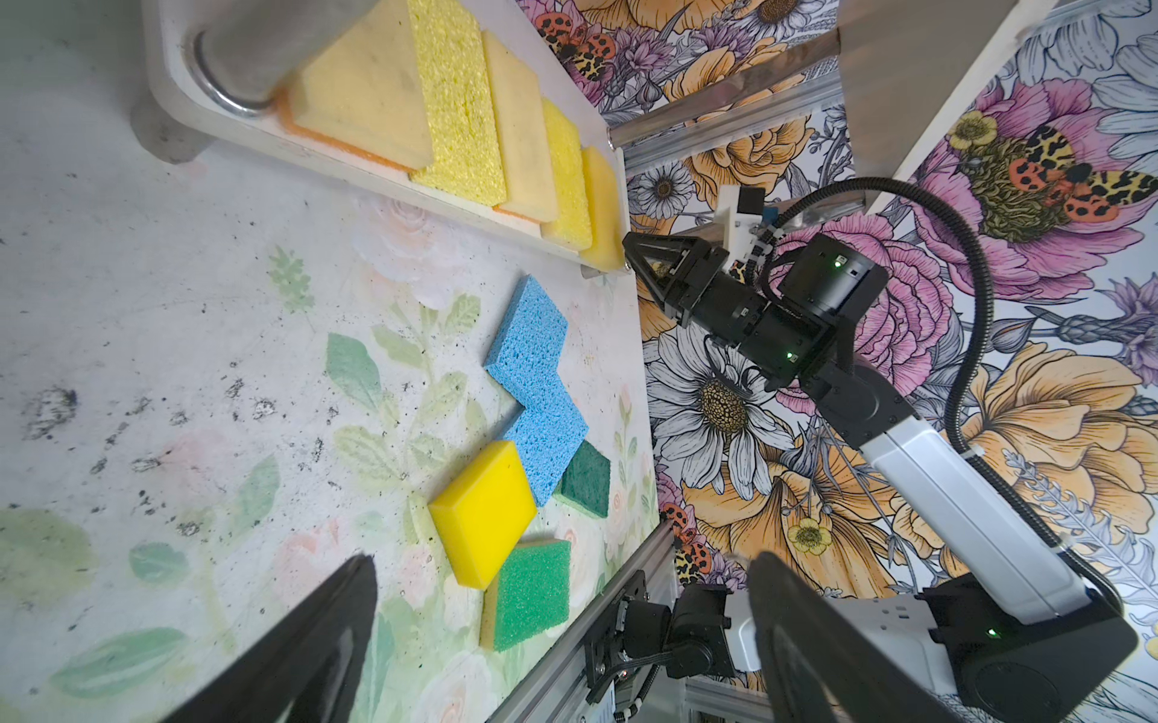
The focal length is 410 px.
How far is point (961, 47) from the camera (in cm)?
19.6
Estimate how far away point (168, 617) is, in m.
0.171
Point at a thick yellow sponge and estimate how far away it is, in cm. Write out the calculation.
Position in the image: (484, 510)
Edges: (447, 555), (526, 476)
Span in pixels = √((526 − 447)² + (555 − 476)²) = 112 px
Real span ≈ 8.4 cm
Depth = focal length × real span / span in pixels = 410 × 8.4 / 112 = 30.8 cm
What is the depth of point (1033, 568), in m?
0.317
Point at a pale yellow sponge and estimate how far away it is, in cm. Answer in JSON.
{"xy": [464, 172], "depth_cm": 25.1}
